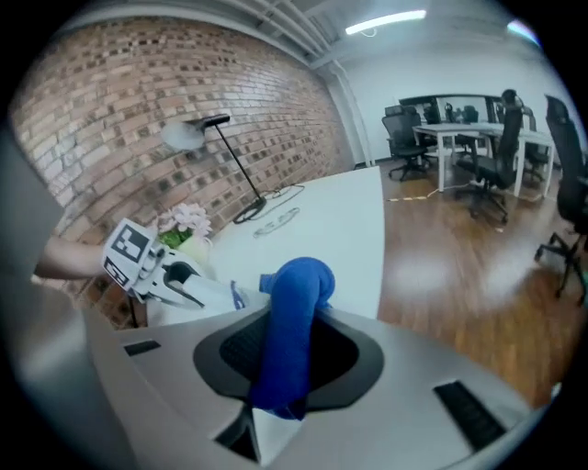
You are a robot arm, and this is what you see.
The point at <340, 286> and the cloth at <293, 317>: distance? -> About 10 centimetres.
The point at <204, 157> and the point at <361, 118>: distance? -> About 338 centimetres.
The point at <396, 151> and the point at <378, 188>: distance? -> About 234 centimetres.
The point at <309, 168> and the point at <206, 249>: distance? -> About 116 centimetres.
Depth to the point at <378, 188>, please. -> Approximately 31 centimetres.
